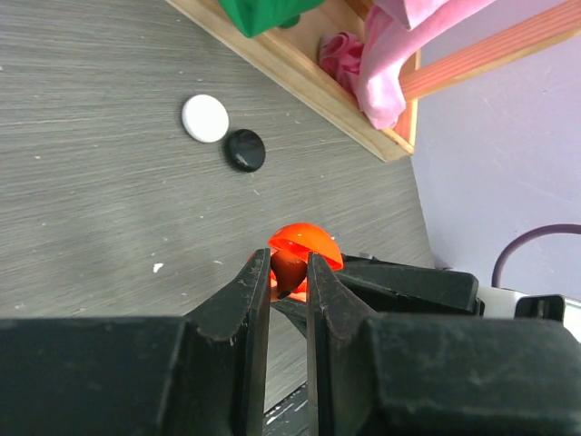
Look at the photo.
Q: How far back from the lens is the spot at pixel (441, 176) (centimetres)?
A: ~68.1 centimetres
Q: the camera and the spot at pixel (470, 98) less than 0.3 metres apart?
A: No
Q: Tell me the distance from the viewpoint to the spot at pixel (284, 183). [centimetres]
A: ~44.9 centimetres
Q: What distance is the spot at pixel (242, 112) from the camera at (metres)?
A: ~0.418 metres
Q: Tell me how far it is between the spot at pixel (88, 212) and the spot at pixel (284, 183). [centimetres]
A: ~22.6 centimetres
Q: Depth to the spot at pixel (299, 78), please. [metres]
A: ~0.443 metres
